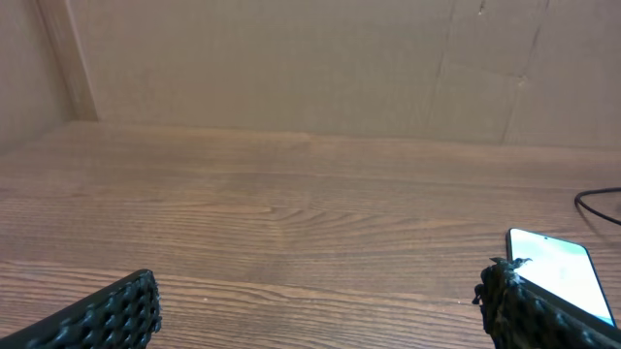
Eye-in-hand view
Question: I want to know how far the surface at (462, 68) is from the camera. No need to be exact.
Answer: 0.55 m

Question: Is the surface at (312, 156) at a shallower depth than the surface at (378, 264)? (Y/N)
Answer: N

Question: Assess if the surface at (295, 106) is at a larger distance from the camera than the surface at (119, 332). (Y/N)
Answer: Y

Question: How far away does the surface at (127, 57) sit from the point where this was shot? No need to be exact.
Answer: 0.59 m

Question: 1 m — is the surface at (343, 152) closer than that to the camera? (Y/N)
Answer: Y

